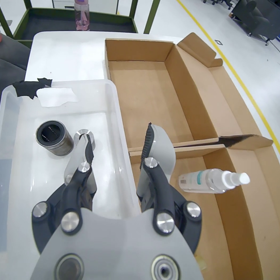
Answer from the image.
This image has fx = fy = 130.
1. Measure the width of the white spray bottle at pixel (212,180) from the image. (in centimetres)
Approximately 4.1 cm
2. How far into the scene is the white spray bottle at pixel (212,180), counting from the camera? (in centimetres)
Approximately 19.4 cm
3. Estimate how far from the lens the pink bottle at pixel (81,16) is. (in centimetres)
Approximately 63.4 cm
